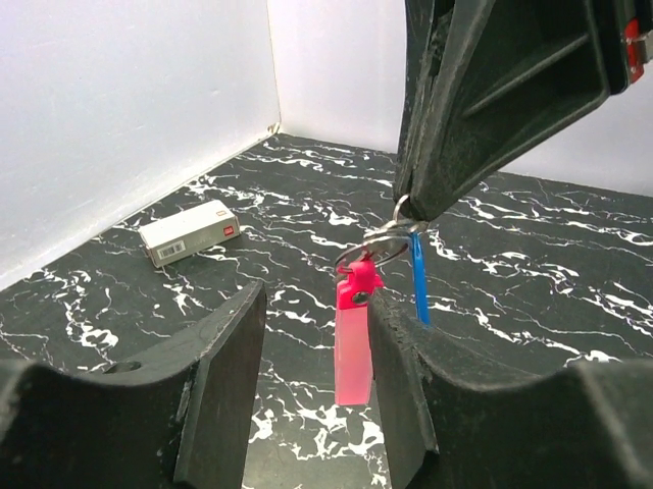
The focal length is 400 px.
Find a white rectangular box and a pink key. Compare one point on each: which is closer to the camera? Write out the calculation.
White rectangular box: pixel (189, 232), depth ≈ 49.0 cm
Pink key: pixel (355, 340), depth ≈ 16.8 cm
Compare the depths: 16.8 < 49.0
Closer: pink key
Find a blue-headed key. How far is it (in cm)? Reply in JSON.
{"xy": [417, 276], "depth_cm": 14.5}
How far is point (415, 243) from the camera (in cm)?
14.3
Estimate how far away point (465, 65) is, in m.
0.12
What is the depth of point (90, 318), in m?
0.42
